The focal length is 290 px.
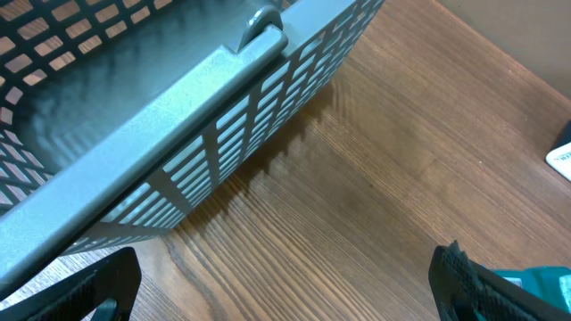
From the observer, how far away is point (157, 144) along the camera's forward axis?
0.276 feet

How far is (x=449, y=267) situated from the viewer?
3.33 inches

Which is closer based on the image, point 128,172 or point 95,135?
point 128,172

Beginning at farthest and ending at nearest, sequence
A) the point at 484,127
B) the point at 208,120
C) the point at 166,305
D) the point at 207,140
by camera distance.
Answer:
the point at 484,127 > the point at 166,305 > the point at 207,140 > the point at 208,120

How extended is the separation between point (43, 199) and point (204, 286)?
28.1 cm

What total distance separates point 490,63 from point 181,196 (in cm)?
56.2

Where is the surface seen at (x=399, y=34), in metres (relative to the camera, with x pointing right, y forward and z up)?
(0.196, 0.497, 0.220)

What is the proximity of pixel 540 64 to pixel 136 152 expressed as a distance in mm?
667

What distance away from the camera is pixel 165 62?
14.81 inches

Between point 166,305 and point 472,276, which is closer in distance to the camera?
point 472,276

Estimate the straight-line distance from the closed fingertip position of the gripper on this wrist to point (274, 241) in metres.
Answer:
0.26

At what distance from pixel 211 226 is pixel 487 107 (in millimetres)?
469

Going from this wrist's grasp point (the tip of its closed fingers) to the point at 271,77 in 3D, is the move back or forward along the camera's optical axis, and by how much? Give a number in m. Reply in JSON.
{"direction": "forward", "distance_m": 0.080}

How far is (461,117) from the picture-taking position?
456 millimetres

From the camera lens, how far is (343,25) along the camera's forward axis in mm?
211

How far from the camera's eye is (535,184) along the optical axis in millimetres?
434

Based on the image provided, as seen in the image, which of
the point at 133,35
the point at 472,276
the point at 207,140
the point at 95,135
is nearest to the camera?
the point at 472,276

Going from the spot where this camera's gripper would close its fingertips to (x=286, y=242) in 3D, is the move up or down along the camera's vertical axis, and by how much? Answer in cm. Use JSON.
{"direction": "down", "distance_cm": 6.4}

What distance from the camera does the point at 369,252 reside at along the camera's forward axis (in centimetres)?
36.2

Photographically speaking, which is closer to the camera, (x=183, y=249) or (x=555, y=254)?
(x=183, y=249)

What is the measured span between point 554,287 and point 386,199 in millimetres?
181

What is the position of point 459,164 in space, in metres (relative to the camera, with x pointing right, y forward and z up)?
(0.256, 0.426, -0.004)

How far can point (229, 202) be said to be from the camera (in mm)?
357

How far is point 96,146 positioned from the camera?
0.08 meters

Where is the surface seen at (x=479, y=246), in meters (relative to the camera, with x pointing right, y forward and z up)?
(0.261, 0.386, -0.115)

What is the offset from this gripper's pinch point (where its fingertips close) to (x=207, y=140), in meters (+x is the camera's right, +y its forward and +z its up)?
(-0.044, 0.071, 0.046)

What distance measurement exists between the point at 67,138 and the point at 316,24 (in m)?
0.34
